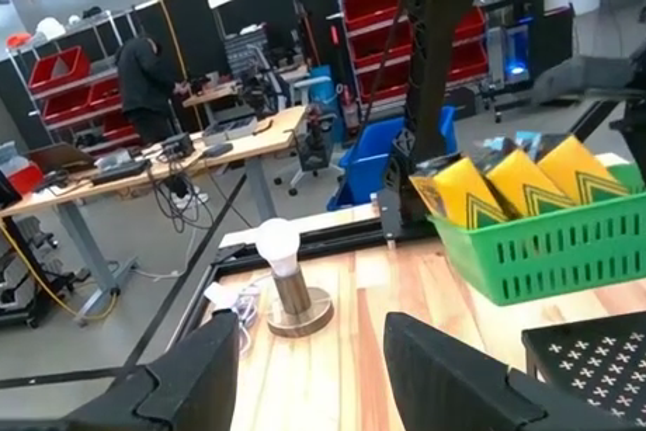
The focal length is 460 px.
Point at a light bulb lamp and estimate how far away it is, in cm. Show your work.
Pixel: (302, 310)
Edge pixels: (286, 221), (303, 336)
Size in pixels = √((303 − 286)² + (336 − 221)²) = 116 px
Actual size ≈ 15.8 cm
Depth = focal length × actual size ÷ size in pixels = 460 × 15.8 ÷ 116 = 62.7 cm
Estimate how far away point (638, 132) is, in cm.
29.3
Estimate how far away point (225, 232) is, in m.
3.312
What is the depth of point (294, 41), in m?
3.886
